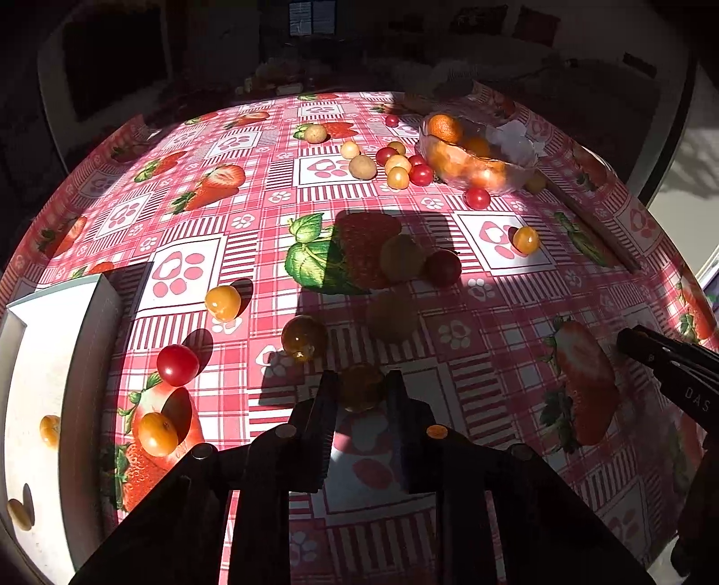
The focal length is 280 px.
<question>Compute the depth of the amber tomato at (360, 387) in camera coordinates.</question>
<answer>11.3 cm</answer>
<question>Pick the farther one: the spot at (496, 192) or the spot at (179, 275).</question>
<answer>the spot at (496, 192)</answer>
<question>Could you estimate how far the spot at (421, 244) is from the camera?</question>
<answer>18.5 cm</answer>
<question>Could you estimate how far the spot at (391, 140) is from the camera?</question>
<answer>29.7 cm</answer>
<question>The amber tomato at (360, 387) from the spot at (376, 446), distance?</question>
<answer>2.9 cm</answer>
